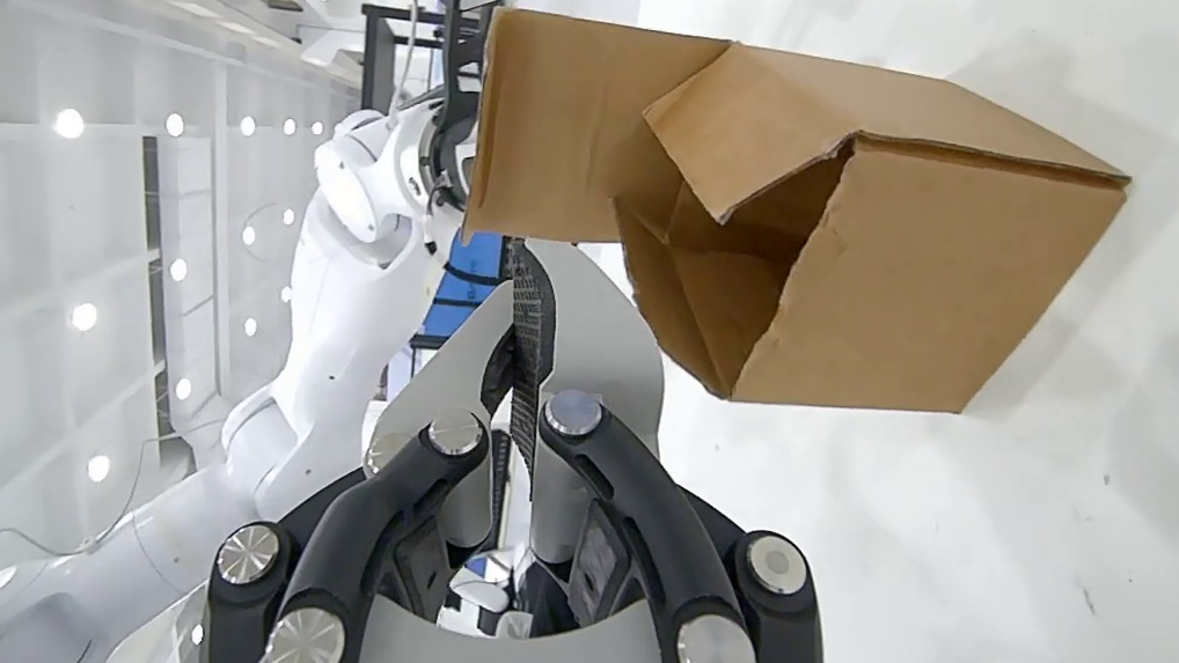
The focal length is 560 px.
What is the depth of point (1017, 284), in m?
0.137
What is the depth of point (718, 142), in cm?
15.3
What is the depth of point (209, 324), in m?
5.247
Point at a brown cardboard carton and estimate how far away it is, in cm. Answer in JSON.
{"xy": [826, 233], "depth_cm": 12.7}
